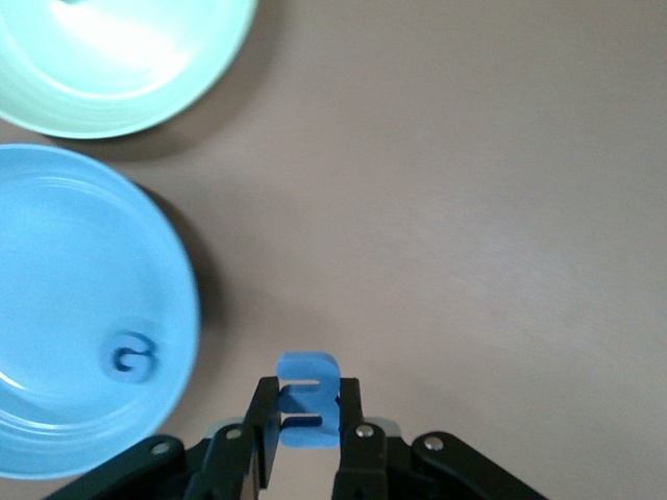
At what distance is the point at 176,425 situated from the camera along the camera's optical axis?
0.27m

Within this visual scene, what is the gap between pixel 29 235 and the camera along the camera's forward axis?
0.863ft

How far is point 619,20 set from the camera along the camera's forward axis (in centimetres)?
25.4

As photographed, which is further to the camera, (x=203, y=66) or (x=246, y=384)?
(x=246, y=384)

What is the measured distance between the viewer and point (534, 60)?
0.26m

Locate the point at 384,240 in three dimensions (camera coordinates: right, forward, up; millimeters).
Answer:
(31, 264, 8)

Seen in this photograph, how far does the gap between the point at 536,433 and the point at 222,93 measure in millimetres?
310

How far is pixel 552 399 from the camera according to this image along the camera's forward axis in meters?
0.27

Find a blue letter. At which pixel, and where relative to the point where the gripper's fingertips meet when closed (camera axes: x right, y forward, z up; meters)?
[307, 398], offset (0.000, -0.013, 0.005)

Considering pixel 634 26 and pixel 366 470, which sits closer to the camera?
pixel 366 470

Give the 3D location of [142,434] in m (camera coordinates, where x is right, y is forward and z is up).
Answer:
(-0.124, 0.256, -0.117)

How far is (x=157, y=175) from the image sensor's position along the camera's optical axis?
0.26m

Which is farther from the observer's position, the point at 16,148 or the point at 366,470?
the point at 16,148

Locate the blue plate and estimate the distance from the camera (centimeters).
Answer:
(63, 272), 26.5 centimeters

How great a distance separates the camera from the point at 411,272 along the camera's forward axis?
0.27 meters

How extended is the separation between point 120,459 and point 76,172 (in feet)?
0.67

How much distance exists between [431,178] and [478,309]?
92 mm

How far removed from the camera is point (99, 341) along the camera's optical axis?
26.7cm

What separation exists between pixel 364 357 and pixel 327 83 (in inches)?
7.10
